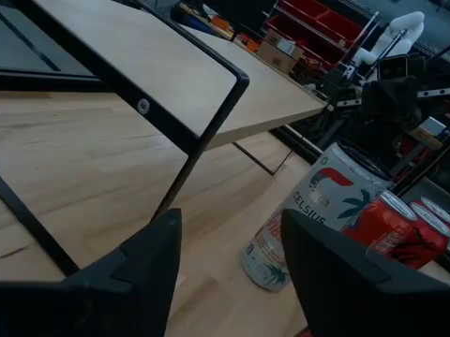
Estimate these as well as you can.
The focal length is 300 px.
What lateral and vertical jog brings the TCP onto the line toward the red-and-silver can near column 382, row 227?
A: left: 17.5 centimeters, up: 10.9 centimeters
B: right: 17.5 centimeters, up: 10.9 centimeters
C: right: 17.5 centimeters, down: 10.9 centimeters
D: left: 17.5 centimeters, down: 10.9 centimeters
C

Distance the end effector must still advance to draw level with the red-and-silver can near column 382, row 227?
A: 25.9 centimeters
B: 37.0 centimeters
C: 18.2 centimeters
C

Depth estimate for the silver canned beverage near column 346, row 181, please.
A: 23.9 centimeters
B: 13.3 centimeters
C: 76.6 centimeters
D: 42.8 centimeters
A

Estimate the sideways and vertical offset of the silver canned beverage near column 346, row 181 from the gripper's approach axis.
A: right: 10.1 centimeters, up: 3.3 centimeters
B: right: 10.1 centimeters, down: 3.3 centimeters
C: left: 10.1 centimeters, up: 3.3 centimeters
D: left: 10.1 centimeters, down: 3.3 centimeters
B

